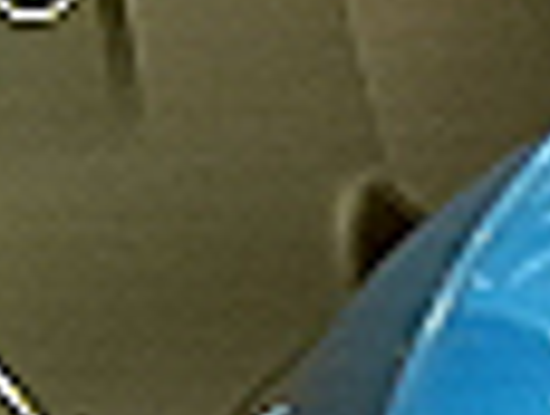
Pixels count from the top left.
Operator: Give the 3D distance separating point (236, 82) and point (371, 342). No need to be exact.
Robot: 14 in
Operator: i need the depth for point (236, 82)
No need to be exact.
Robot: 18 in
Operator: Determine the distance from point (439, 217) to point (275, 168). No need to be exact.
Robot: 13 in
Operator: Need to know the nearer one: point (477, 332) or point (371, 342).
Robot: point (371, 342)
